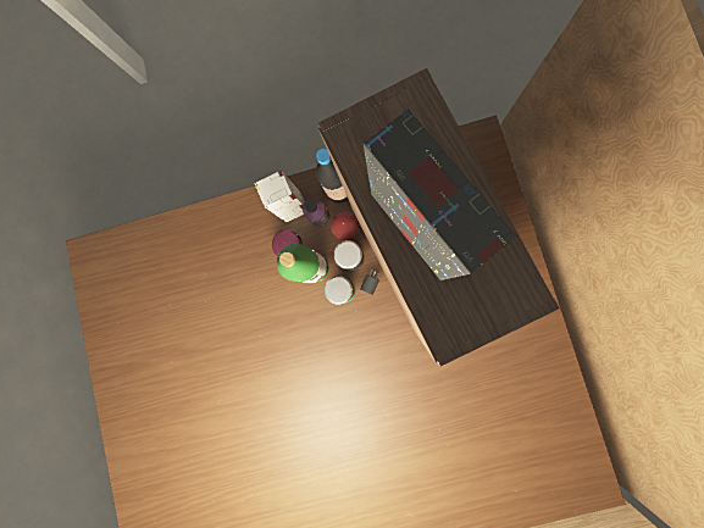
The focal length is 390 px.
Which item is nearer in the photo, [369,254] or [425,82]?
[425,82]

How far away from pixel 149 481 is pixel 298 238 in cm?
81.5

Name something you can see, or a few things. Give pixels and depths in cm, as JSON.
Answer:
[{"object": "box", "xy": [281, 196], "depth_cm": 95.8}, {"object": "can", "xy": [349, 255], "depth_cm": 103.2}, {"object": "bottle", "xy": [316, 212], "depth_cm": 104.7}]

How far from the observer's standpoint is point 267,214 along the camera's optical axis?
3.854 ft

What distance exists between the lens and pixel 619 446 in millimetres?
1082

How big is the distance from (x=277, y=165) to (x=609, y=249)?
1.42 meters

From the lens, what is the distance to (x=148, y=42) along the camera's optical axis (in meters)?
1.95

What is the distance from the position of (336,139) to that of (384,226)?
15.1 centimetres

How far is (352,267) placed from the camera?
3.389 feet

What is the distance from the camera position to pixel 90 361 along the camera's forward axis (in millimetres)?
1193

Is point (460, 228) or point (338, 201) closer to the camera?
point (460, 228)

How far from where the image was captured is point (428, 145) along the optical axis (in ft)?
1.20

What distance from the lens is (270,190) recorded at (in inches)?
37.87

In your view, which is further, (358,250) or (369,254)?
(369,254)

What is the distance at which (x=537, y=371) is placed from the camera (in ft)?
3.52

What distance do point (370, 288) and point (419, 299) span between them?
0.54 meters

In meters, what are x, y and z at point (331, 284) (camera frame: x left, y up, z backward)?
(0.053, -0.053, -1.031)

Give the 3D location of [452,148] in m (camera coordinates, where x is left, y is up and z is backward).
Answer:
(-0.147, 0.171, -0.567)
